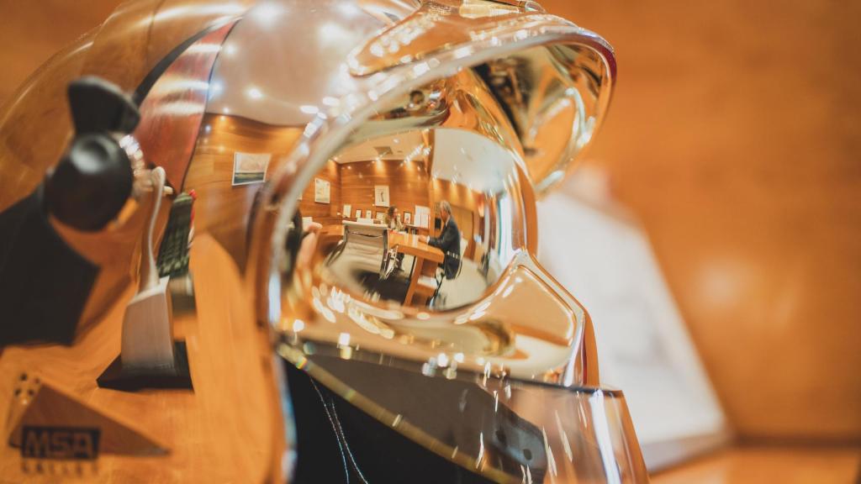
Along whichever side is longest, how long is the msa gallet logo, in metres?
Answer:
Roughly 0.028 metres
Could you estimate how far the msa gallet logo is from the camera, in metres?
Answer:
Roughly 0.295 metres
